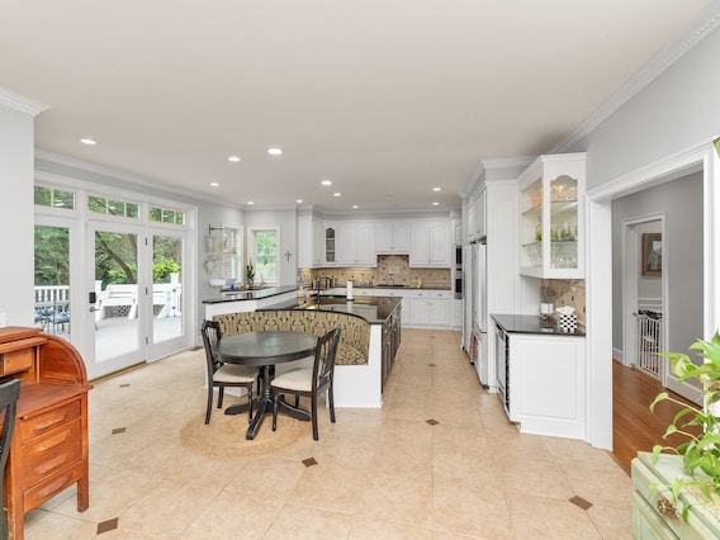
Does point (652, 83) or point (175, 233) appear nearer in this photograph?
point (652, 83)

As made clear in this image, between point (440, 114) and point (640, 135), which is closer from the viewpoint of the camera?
point (640, 135)

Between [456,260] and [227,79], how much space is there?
624 cm

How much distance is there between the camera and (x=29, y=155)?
256 centimetres

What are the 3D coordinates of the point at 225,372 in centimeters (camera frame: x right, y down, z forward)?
(-128, 96, 339)

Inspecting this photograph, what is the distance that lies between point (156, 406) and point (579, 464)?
12.6 ft

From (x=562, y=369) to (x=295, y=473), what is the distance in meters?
2.33

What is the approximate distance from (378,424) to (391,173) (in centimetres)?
307

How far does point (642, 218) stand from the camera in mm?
5020

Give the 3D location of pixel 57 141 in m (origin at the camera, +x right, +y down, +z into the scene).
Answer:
(-2.95, -1.25, 3.44)

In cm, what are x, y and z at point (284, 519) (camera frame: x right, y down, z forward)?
(-44, 144, 211)

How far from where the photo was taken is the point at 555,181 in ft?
11.0

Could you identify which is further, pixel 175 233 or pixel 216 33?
pixel 175 233

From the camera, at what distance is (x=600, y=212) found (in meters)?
3.04

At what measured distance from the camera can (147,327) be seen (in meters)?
5.22

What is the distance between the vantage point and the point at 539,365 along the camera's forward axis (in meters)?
3.24

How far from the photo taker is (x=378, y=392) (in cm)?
378

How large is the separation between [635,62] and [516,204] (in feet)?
6.68

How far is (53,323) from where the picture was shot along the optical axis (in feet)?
13.3

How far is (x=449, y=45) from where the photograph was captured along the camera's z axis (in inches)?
77.1

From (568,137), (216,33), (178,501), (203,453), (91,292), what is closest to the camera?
(216,33)

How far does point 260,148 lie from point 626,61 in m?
2.99

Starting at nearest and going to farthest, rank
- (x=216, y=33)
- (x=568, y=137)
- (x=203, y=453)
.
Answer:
(x=216, y=33)
(x=203, y=453)
(x=568, y=137)
